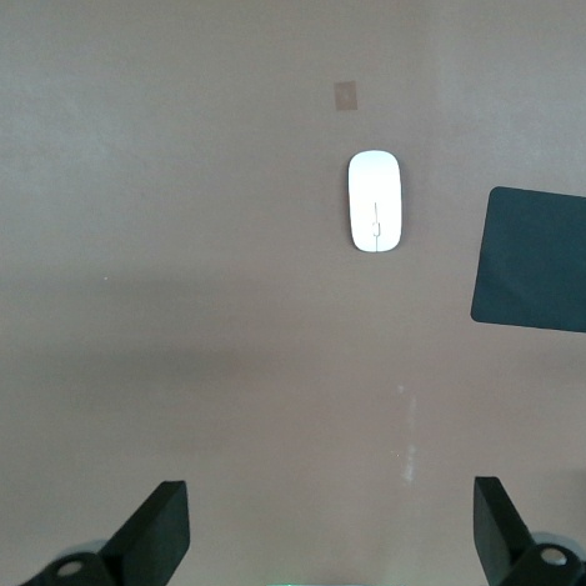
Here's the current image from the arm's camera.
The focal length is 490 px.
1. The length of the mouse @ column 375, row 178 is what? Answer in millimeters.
The span of the mouse @ column 375, row 178 along its longest direction is 113 millimeters.
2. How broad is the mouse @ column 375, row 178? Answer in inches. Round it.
The real width of the mouse @ column 375, row 178 is roughly 2 inches.
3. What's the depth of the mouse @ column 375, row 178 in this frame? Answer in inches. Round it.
Looking through the camera, the mouse @ column 375, row 178 is about 21 inches away.
